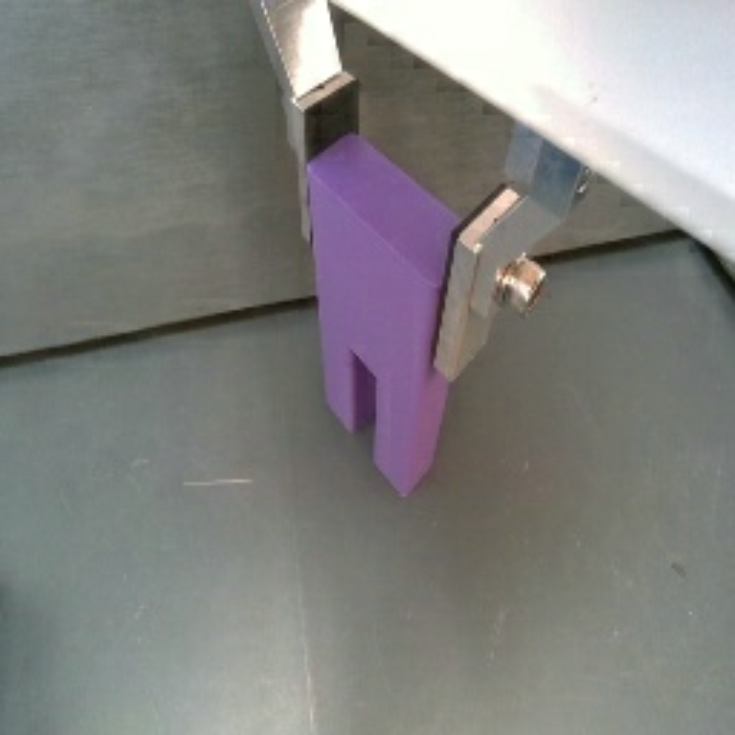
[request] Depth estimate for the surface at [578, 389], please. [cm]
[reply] 22.2 centimetres.
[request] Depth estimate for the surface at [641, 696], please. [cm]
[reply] 16.3 centimetres.
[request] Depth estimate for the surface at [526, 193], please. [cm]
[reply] 10.4 centimetres.
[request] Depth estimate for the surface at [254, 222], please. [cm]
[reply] 22.6 centimetres.
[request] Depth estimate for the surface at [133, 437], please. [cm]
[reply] 20.8 centimetres.
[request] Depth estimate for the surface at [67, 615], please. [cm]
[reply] 17.4 centimetres.
